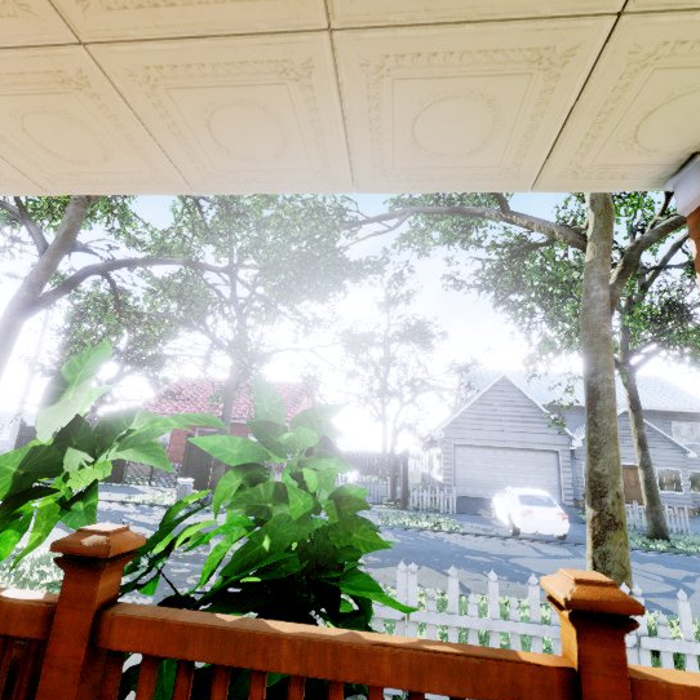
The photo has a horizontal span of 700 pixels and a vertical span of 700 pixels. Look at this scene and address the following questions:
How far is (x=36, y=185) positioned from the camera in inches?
101

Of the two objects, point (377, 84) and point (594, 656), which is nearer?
point (594, 656)

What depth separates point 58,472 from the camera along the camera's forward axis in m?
1.90

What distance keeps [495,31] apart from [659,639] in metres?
4.82

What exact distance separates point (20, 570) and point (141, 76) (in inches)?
339

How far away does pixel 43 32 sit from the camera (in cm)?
156

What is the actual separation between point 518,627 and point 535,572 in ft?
23.0

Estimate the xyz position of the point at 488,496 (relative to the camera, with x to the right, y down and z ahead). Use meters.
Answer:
(6.68, 7.00, 20.25)

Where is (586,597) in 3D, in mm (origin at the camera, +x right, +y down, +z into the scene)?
(459, 476, 823)

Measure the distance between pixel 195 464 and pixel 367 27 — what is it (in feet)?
69.4

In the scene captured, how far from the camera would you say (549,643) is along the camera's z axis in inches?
223

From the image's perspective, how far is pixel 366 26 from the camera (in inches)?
57.8

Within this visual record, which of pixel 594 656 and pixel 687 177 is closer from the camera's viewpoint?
pixel 594 656

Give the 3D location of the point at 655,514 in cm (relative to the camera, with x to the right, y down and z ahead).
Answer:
(1093, 585, 1509)

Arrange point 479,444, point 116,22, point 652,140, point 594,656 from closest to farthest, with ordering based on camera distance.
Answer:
point 594,656, point 116,22, point 652,140, point 479,444

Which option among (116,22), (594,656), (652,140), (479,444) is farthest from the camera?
(479,444)

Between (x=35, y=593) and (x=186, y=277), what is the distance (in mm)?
17061

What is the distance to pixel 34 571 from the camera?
7.04 m

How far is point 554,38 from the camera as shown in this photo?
4.77ft

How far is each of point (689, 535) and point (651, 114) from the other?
69.8ft

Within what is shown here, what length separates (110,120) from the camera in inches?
78.2

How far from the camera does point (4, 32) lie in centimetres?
157

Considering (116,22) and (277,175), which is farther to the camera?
(277,175)
